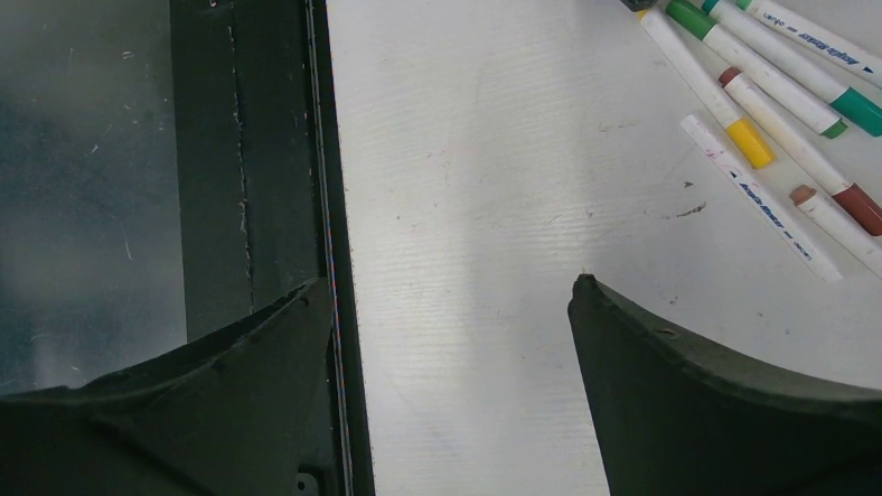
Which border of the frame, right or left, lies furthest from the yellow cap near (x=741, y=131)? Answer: left
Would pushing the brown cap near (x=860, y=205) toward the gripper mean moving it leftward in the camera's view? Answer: yes
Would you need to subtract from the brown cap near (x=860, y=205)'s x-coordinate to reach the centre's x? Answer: yes
